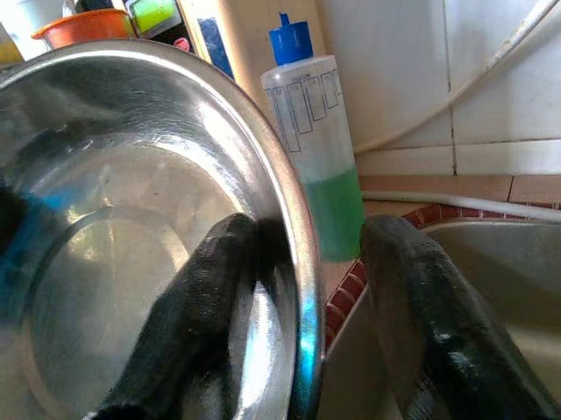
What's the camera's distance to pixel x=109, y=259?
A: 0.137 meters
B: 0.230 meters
A
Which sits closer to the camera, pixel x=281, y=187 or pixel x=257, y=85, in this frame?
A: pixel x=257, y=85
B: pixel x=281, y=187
B
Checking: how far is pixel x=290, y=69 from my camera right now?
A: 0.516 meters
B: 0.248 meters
B
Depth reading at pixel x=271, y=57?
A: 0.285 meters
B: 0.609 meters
A
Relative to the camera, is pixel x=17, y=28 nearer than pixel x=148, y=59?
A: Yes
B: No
B
